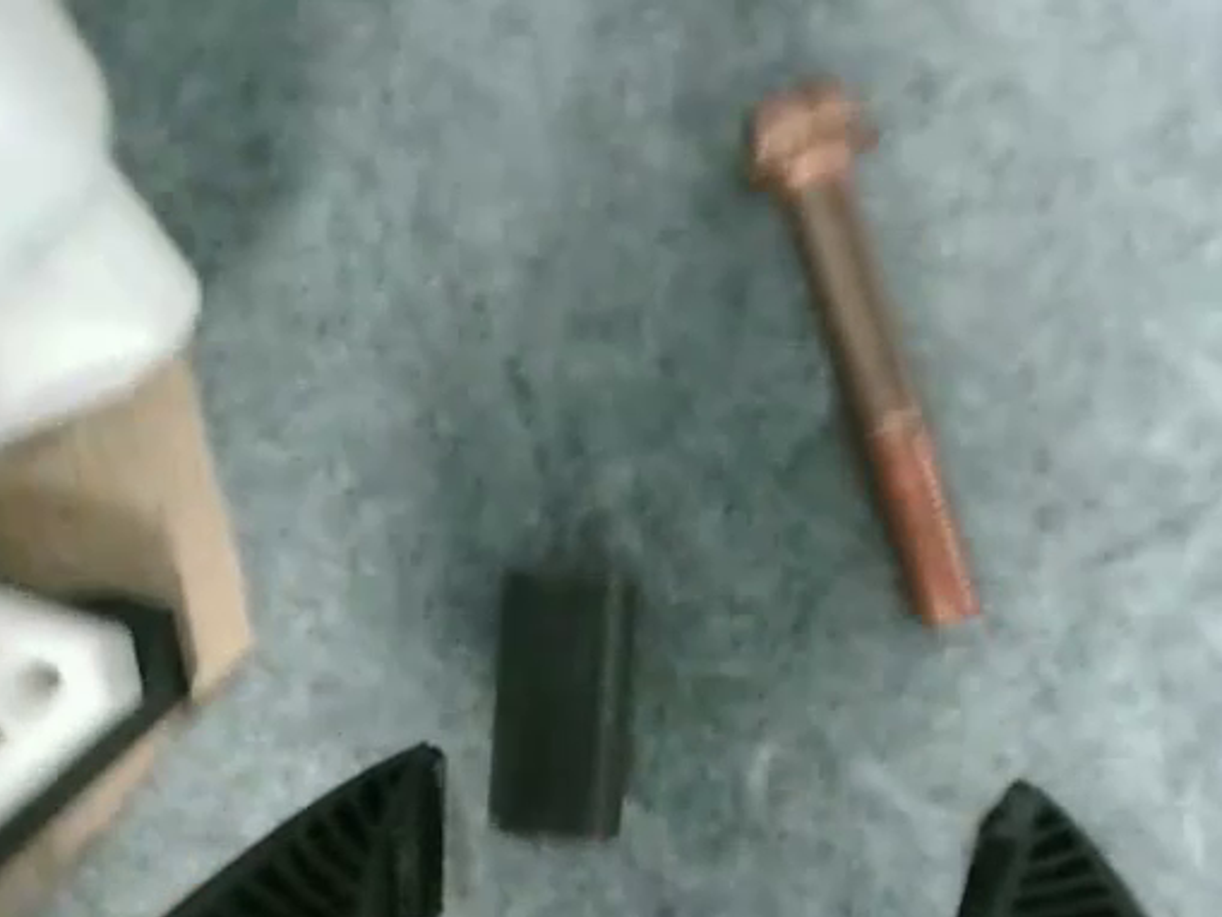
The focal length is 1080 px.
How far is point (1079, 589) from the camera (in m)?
0.15
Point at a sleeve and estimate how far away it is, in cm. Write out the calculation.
Location: (565, 702)
Endpoints: (496, 694), (633, 700)
Apparent span = sqrt((633 - 496)^2 + (700 - 694)^2) = 137 px
Physical span: about 1.8 cm
Depth = focal length * physical span / apparent span = 1080 * 1.8 / 137 = 14.2 cm
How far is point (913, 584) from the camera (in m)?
0.15
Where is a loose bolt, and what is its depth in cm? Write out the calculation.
Location: (860, 361)
Endpoints: (794, 86), (918, 612)
Apparent span = sqrt((918 - 794)^2 + (612 - 86)^2) = 540 px
Physical span: about 7.1 cm
Depth = focal length * physical span / apparent span = 1080 * 7.1 / 540 = 14.2 cm
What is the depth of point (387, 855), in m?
0.11
